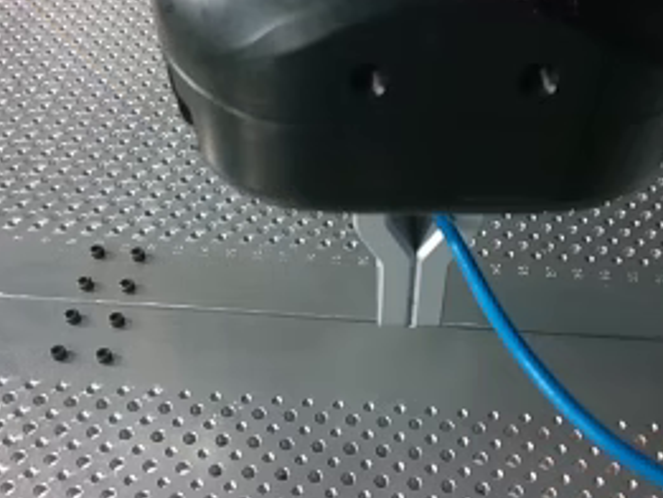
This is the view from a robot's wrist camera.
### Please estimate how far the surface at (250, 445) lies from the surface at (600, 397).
22.8 cm

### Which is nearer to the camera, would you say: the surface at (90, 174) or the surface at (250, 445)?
the surface at (250, 445)

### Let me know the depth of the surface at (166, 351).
52.1 cm

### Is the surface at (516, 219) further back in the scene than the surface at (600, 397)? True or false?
true

